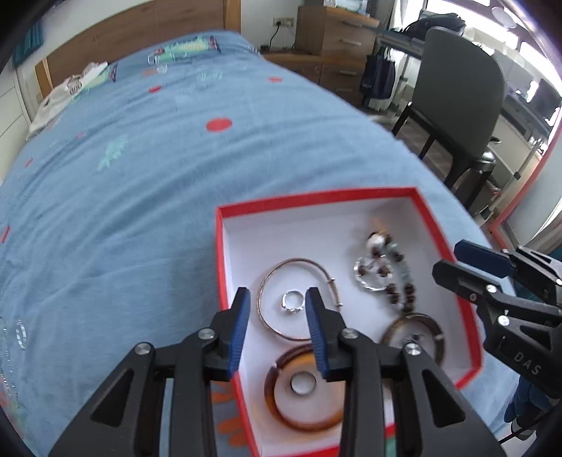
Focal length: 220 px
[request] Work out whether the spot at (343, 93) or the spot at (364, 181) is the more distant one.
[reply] The spot at (343, 93)
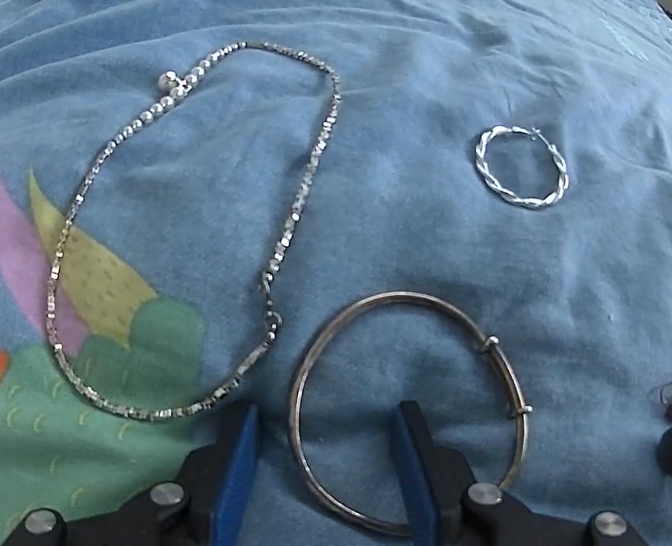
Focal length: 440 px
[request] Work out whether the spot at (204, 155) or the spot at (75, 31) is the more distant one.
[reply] The spot at (75, 31)
